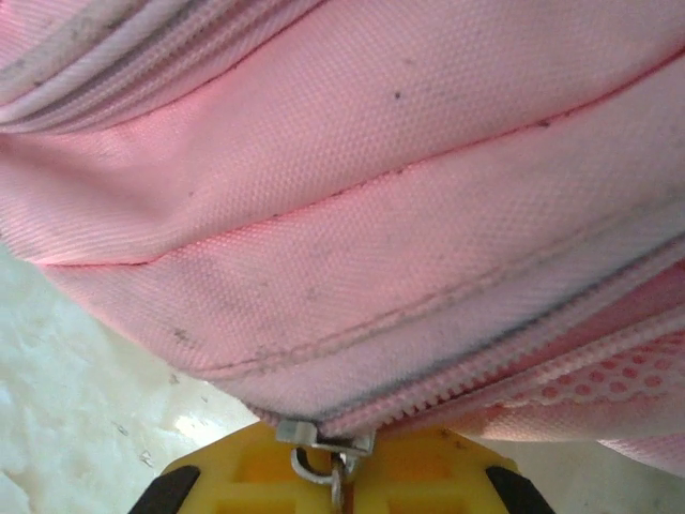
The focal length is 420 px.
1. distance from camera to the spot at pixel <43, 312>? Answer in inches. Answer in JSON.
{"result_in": 7.3}
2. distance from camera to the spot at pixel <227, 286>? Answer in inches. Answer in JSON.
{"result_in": 2.9}
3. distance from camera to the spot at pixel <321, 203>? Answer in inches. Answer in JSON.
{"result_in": 2.8}
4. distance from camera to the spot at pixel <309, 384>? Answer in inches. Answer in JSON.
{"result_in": 2.7}
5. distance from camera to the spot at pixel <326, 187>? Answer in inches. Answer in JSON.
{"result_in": 2.7}
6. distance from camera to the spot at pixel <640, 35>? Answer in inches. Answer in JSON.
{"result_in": 2.5}
